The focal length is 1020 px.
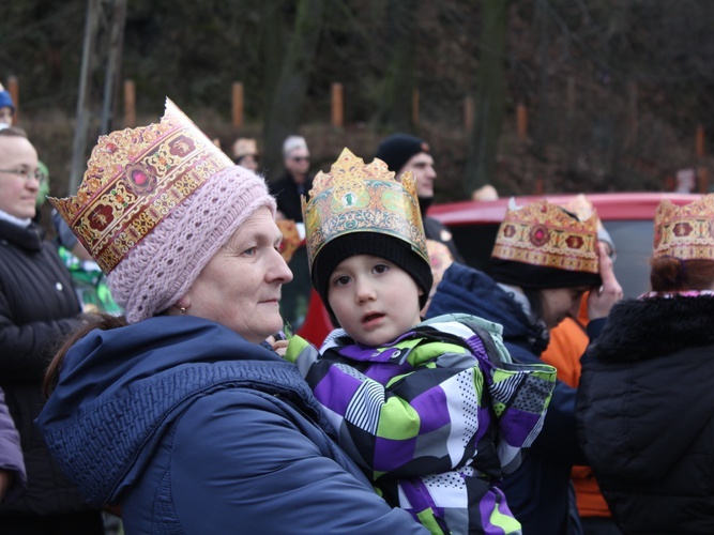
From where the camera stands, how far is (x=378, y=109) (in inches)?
1003

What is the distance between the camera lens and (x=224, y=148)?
21575mm

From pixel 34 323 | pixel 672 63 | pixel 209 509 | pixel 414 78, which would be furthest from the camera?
pixel 672 63

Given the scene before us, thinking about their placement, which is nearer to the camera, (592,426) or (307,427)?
(307,427)

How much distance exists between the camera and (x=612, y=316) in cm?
335

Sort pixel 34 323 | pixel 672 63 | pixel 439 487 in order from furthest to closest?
pixel 672 63 → pixel 34 323 → pixel 439 487

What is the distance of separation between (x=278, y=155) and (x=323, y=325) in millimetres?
12288

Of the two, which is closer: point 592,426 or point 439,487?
point 439,487

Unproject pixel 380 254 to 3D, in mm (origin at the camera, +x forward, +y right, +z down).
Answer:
(2678, 62, -35)

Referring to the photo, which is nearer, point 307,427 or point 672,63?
point 307,427

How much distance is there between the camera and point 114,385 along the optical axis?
78.9 inches

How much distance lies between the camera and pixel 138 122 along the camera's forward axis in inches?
875

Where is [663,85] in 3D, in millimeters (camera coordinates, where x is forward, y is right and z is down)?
(33507, 10032, -5981)

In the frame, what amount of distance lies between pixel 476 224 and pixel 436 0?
1708 centimetres

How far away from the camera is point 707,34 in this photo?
101 ft

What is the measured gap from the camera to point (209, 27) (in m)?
25.8

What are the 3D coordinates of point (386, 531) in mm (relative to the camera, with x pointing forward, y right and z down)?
(1872, 55, 484)

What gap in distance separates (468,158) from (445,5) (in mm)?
4595

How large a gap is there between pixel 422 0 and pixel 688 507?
80.5 ft

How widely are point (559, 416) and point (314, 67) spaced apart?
24.2m

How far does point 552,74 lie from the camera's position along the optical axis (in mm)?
31495

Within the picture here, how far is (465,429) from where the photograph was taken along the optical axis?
2.40 metres

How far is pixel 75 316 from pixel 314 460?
9.24 ft
